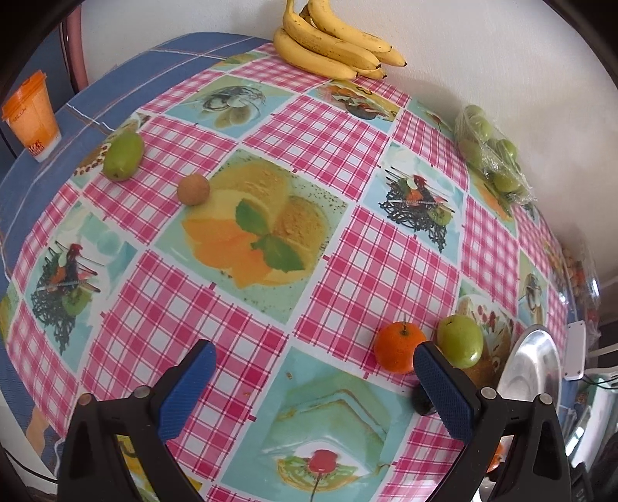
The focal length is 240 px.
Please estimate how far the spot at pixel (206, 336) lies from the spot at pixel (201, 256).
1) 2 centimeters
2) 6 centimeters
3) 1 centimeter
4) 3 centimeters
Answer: 2
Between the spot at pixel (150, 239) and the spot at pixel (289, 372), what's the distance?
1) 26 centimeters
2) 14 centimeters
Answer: 2
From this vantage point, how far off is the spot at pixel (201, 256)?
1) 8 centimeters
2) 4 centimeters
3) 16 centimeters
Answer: 3
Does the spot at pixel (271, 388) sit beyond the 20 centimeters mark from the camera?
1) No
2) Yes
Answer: 1
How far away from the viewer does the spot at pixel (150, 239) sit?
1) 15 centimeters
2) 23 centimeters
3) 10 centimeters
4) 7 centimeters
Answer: 1
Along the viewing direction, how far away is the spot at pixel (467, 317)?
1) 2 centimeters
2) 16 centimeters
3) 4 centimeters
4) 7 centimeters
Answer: 2
